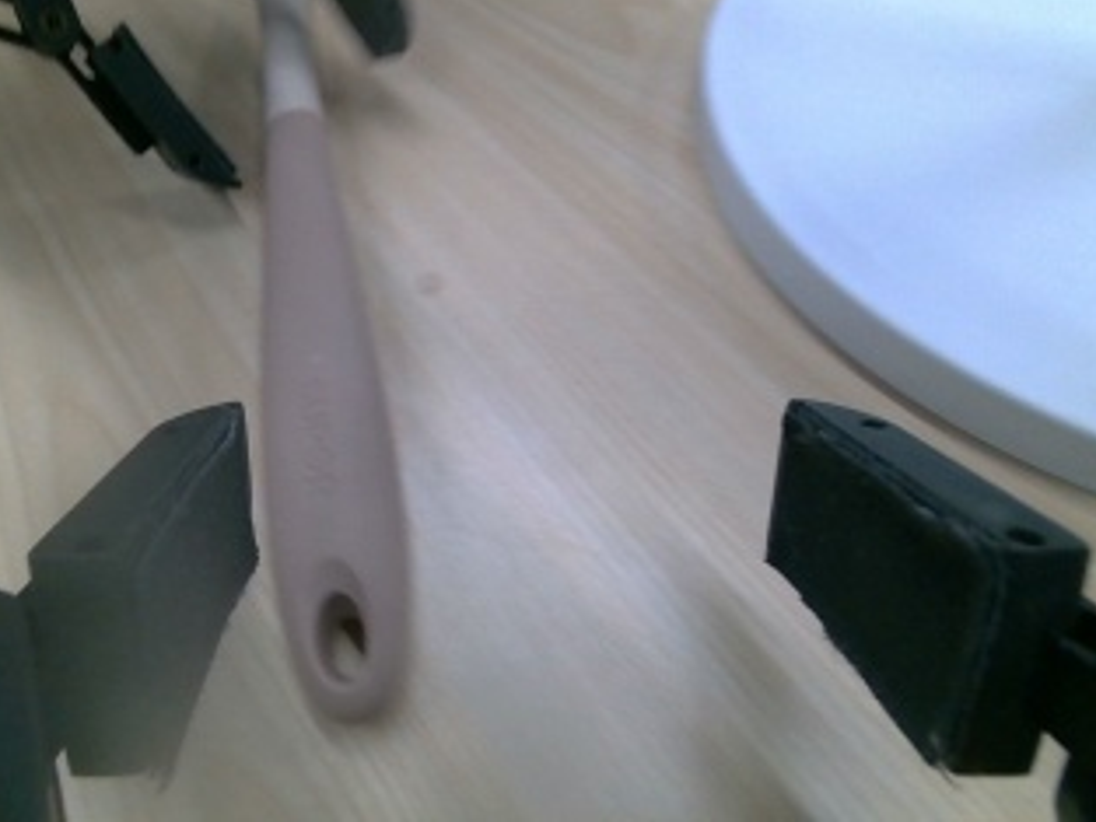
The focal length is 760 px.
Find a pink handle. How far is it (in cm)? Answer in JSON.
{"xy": [337, 554], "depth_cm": 11.8}
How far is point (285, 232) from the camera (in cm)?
15.4
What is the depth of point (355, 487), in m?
0.124
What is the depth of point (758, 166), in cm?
15.4
